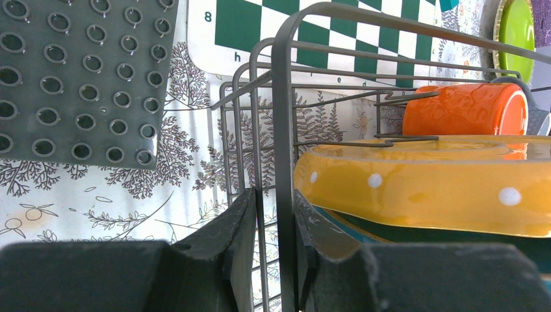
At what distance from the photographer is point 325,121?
0.269 m

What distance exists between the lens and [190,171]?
198mm

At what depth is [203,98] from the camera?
19.8 centimetres

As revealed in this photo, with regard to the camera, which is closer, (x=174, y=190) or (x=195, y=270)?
(x=195, y=270)

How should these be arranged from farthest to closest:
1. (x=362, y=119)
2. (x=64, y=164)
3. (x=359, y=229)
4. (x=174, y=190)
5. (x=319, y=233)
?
(x=362, y=119) → (x=174, y=190) → (x=64, y=164) → (x=359, y=229) → (x=319, y=233)

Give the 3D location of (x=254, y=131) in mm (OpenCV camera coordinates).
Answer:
(-11, -13, 135)

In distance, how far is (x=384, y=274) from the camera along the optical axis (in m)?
0.031

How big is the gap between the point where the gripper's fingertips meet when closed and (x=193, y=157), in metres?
0.078

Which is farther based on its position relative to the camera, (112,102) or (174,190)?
(174,190)

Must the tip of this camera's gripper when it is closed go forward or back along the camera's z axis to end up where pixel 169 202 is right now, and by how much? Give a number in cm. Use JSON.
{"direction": "forward", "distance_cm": 4.3}

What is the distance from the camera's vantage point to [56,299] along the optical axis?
0.097 ft

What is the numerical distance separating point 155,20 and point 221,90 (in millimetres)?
60

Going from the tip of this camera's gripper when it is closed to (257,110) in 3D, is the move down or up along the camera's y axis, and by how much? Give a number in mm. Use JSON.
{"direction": "up", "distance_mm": 42}

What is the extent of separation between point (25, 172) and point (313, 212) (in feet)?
0.507

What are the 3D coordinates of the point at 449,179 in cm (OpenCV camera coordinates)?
(7.0, 0.8, 11.1)

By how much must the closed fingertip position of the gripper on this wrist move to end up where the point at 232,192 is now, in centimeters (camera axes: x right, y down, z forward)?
(-3.2, 0.7, 6.8)

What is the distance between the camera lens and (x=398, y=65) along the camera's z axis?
0.324m

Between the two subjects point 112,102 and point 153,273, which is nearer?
point 153,273

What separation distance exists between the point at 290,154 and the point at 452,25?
42.1 centimetres

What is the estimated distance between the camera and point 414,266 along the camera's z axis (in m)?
0.032

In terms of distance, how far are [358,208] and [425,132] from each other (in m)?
0.198

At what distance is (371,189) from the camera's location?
12.3 cm

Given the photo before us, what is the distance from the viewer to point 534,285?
3.1 centimetres

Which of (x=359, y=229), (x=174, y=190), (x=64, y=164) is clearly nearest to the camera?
(x=359, y=229)

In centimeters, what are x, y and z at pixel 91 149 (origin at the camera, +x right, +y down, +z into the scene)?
(-10.2, -0.5, 15.2)
